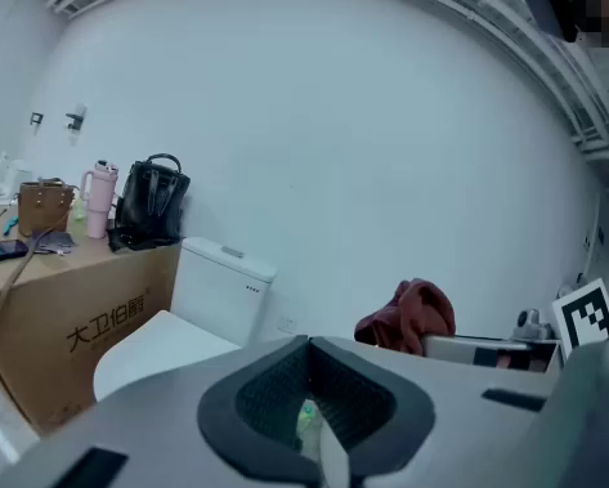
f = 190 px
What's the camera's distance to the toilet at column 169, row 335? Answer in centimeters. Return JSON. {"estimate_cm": 55.4}
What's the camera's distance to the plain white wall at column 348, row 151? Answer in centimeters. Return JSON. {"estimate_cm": 79.2}
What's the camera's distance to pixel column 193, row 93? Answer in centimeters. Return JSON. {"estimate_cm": 78.2}
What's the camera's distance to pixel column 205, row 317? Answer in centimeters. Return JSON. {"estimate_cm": 67.3}
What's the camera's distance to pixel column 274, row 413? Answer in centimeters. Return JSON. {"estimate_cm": 7.3}
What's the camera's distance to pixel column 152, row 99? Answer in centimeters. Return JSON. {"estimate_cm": 78.9}
